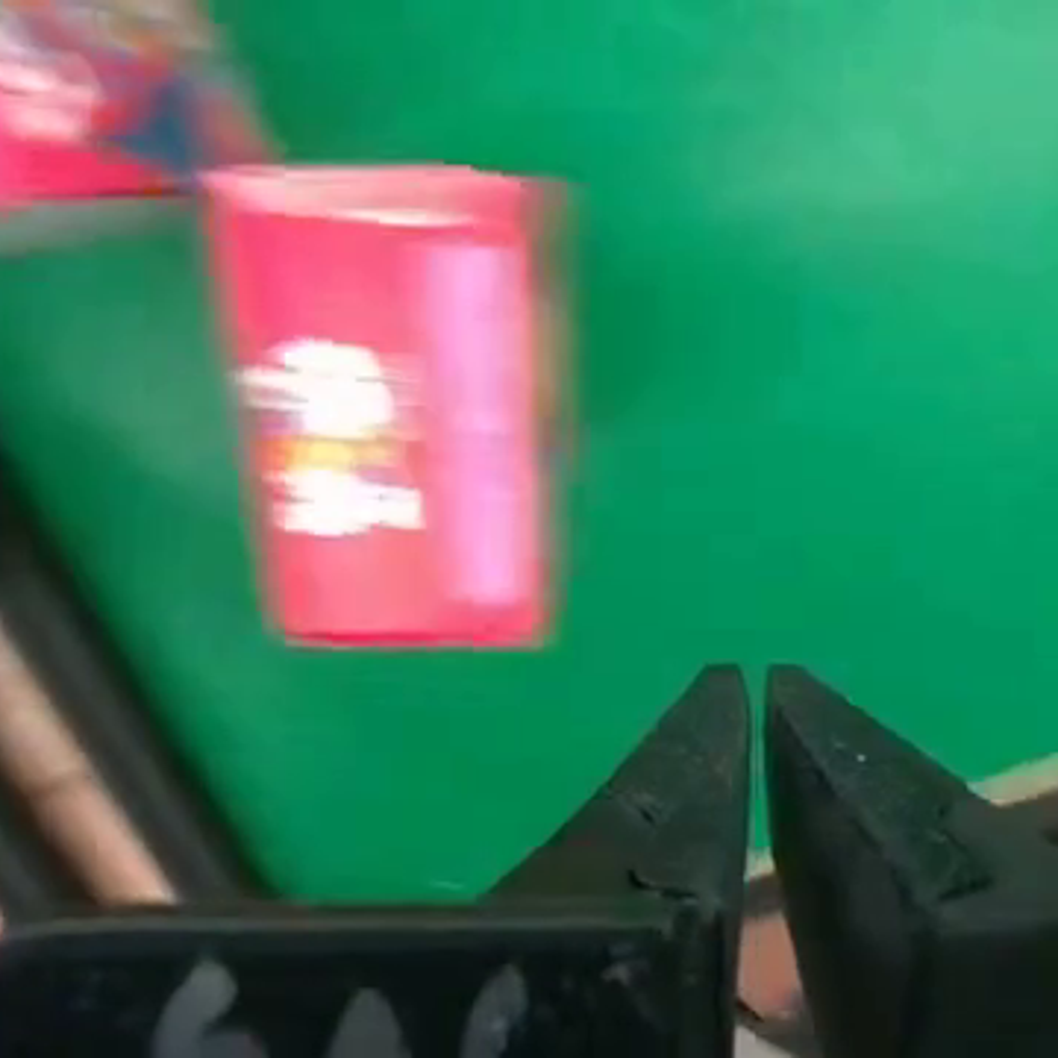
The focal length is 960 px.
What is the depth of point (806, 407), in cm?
27.5
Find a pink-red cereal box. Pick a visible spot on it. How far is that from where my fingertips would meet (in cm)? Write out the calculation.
Where the fingertips would meet: pixel (758, 704), depth ≈ 11.0 cm
Pink-red cereal box: pixel (374, 398), depth ≈ 14.1 cm
Forward = object depth − fingertip depth = 14.1 − 11.0 = 3.1 cm
Right of the fingertips ≈ -5.4 cm
Down from the fingertips ≈ -4.0 cm
Straight-line distance = √(forward² + right² + down²) = √(3.1² + (-5.4)² + (-4.0)²) = 7.4 cm
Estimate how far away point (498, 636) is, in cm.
15.7
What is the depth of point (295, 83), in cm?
23.2
